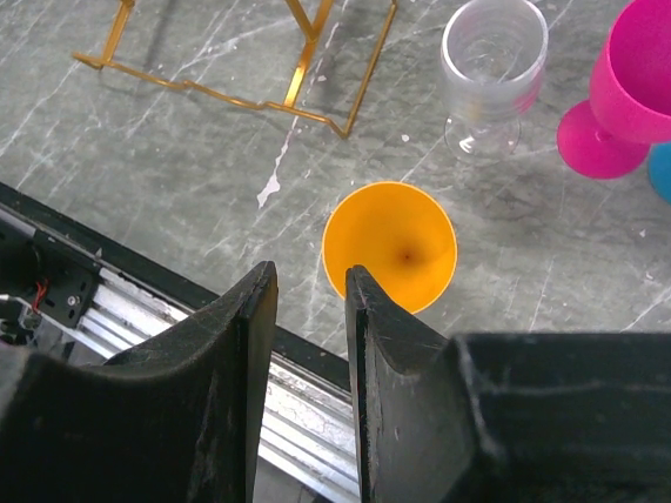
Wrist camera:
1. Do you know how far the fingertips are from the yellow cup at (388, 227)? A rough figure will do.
8 in.
